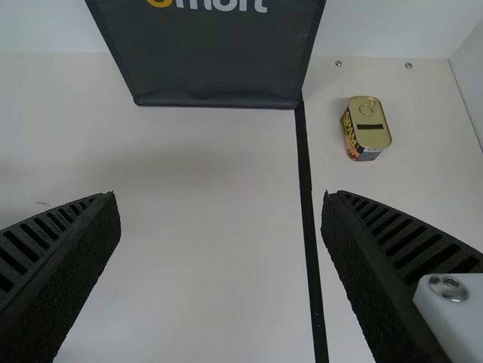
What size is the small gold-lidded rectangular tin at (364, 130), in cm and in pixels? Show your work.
Actual span ~ 10.7 cm
Edges: (354, 97), (374, 159)
Apparent span = sqrt((374 - 354)**2 + (159 - 97)**2) = 65 px
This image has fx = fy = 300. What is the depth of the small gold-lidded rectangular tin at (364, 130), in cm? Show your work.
Depth = focal length * actual span / apparent span = 300 * 10.7 / 65 = 49.4 cm
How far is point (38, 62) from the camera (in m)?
0.566
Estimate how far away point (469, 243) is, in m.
0.439
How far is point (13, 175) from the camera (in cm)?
46.6
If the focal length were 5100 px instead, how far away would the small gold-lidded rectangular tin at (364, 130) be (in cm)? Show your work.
Depth = focal length * actual span / apparent span = 5100 * 10.7 / 65 = 839.5 cm
